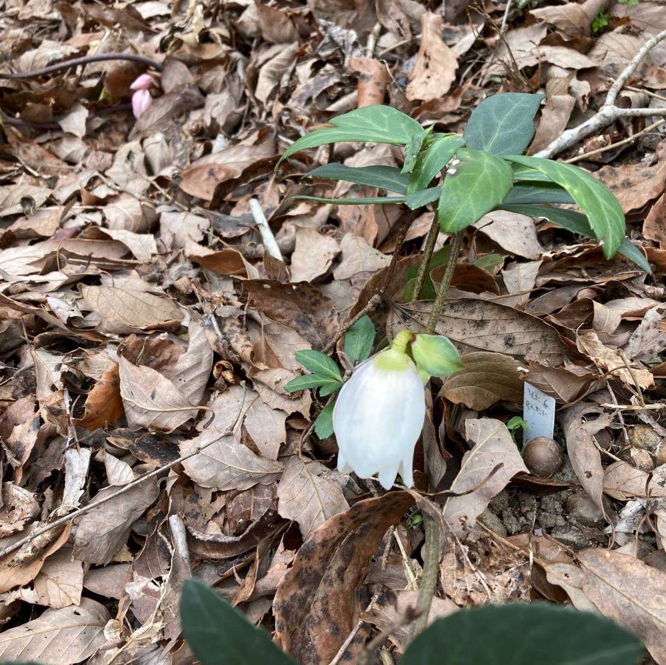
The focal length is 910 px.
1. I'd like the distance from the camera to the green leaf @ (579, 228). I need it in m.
~0.410 m
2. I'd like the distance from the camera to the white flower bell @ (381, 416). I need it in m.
~0.352 m
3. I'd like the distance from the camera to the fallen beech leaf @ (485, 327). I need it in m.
~0.464 m
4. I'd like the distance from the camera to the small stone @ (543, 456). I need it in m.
~0.431 m
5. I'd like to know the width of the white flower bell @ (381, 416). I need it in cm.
~3.5 cm
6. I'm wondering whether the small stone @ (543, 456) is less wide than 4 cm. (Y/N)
Y
